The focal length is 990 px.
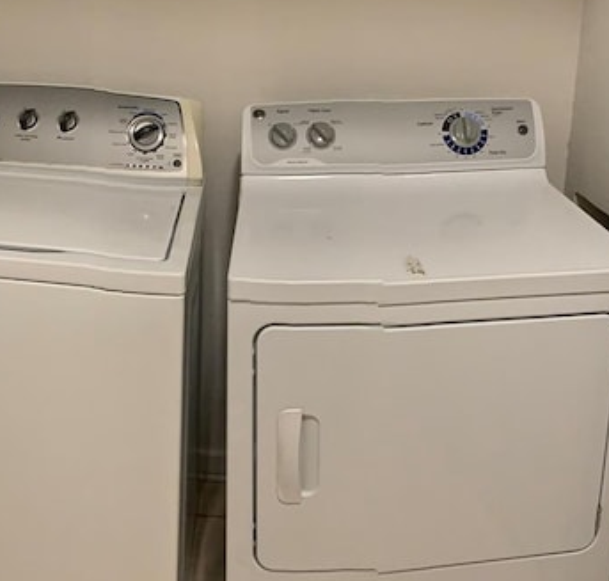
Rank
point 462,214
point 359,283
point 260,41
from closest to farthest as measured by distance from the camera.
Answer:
point 359,283 → point 462,214 → point 260,41

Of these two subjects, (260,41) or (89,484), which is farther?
(260,41)

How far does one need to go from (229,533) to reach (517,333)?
0.57m

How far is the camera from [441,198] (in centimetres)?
187

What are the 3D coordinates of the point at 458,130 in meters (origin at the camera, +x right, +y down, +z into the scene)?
(0.30, -0.32, 1.99)

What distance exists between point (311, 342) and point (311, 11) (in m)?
0.90

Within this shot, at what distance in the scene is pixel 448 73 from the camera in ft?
7.14

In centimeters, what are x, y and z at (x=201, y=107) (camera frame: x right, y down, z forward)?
(-22, -39, 212)

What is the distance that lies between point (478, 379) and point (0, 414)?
0.77 meters

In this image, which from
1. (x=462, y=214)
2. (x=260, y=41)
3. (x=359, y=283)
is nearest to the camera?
(x=359, y=283)

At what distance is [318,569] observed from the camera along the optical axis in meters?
1.68

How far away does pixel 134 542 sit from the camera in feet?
5.44

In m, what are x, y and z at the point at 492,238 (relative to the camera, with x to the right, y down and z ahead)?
(0.31, -0.09, 1.67)

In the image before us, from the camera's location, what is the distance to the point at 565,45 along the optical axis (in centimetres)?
217

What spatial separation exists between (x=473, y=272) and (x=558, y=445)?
346 millimetres

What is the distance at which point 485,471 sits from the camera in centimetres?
165

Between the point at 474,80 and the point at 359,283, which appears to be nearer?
the point at 359,283

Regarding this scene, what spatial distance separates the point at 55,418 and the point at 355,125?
0.82 metres

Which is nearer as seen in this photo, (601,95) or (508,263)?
(508,263)

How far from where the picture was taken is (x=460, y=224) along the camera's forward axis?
174 centimetres

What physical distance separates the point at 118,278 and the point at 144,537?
18.3 inches

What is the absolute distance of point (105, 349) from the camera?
1.53 meters

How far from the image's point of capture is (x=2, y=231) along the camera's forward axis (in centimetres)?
159
